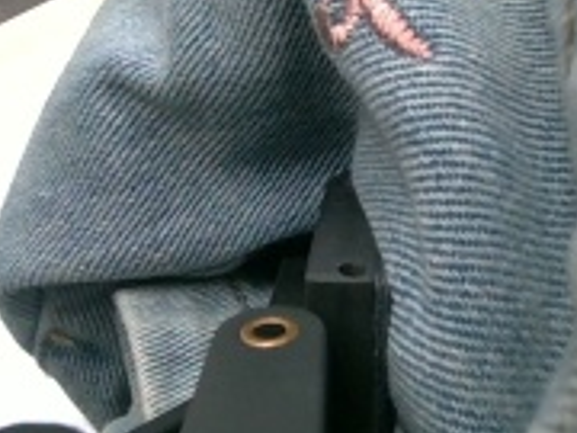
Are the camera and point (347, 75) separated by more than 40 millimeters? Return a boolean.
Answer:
true
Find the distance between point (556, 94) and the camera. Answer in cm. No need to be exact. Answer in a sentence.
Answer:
From the viewpoint of this photo, point (556, 94) is 7 centimeters away.
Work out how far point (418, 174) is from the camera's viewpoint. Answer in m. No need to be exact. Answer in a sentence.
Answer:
The range from the camera to point (418, 174) is 0.07 meters.
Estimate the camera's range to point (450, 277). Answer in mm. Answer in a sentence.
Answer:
Point (450, 277) sits 74 millimeters from the camera.
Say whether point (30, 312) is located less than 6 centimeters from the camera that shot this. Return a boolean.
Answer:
false
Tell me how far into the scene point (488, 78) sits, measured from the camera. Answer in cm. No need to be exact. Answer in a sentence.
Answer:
Point (488, 78) lies at roughly 7 centimeters from the camera.
